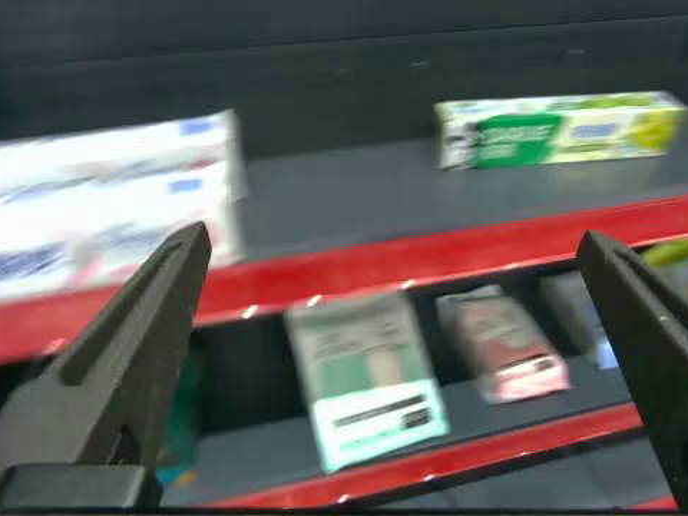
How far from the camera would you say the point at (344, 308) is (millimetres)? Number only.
681
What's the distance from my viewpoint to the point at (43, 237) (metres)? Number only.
0.304
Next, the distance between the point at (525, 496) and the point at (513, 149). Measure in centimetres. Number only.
84.3
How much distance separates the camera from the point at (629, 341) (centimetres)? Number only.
10.2
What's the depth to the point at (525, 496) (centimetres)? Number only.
96.0
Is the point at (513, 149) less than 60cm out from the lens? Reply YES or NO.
YES.
